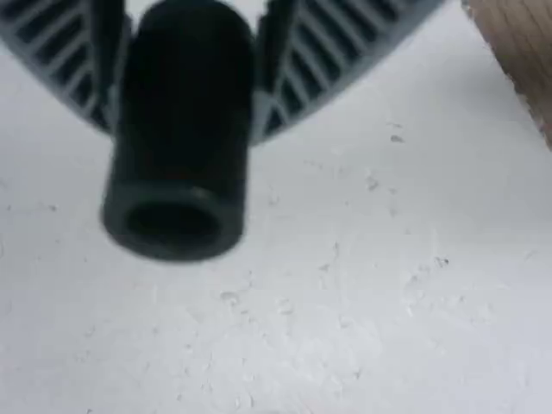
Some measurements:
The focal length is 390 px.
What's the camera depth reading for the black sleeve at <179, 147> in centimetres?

5.4 cm.

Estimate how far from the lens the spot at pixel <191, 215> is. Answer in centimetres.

6.1 cm.

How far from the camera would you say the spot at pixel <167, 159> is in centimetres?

5.3 cm.

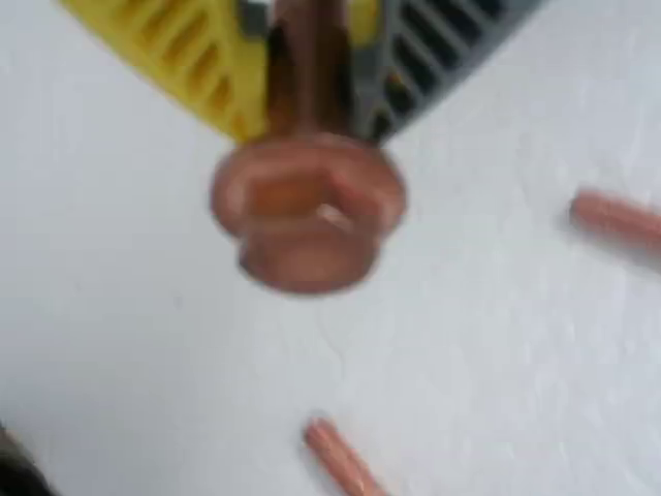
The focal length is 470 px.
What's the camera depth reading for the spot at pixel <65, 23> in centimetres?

22.7 cm.

